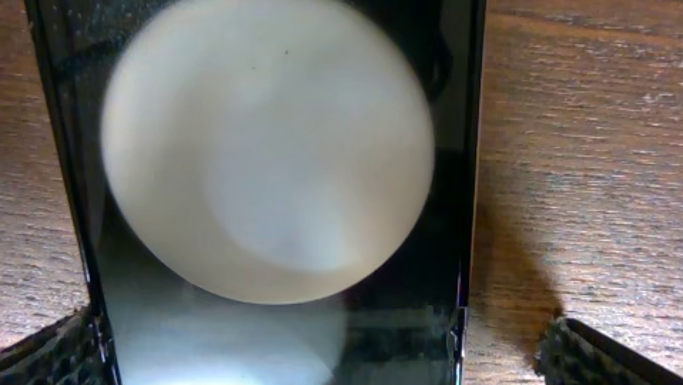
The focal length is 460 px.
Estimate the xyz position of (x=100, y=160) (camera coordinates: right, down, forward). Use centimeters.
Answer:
(-4.2, -0.6, 7.9)

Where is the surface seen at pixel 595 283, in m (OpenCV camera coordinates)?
(0.052, 0.019, 0.096)

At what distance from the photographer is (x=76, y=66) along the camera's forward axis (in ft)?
0.249

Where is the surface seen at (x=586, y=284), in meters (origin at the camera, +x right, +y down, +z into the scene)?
(0.051, 0.019, 0.096)

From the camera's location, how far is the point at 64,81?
0.077m

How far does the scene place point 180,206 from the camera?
7.9 centimetres

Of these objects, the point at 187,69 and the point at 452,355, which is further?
the point at 452,355

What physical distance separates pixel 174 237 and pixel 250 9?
4.1 cm

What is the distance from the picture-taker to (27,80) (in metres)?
0.083

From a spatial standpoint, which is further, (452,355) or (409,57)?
(452,355)

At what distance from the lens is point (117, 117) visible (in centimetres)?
7.6

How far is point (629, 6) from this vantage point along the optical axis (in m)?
0.078

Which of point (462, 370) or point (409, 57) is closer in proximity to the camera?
point (409, 57)

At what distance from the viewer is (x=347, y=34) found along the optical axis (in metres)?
0.072

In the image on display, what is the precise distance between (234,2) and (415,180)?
4.1 centimetres

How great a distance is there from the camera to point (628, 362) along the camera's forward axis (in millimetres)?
75

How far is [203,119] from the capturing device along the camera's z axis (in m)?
0.074

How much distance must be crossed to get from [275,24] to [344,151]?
23 millimetres

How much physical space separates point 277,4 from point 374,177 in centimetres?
3.2

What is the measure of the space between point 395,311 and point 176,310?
4.2cm

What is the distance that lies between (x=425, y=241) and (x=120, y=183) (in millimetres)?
55
